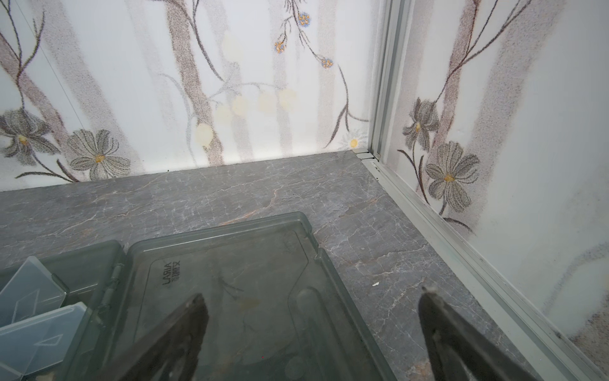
how much left or right till im lined up with the flat open lid at (231, 280)
Roughly is fine. Spell it out.
Nine centimetres left
Along the gripper's forward direction, how far do the fingertips have left to the flat open lid at (231, 280)? Roughly is fine. Spell it out.
Ten centimetres
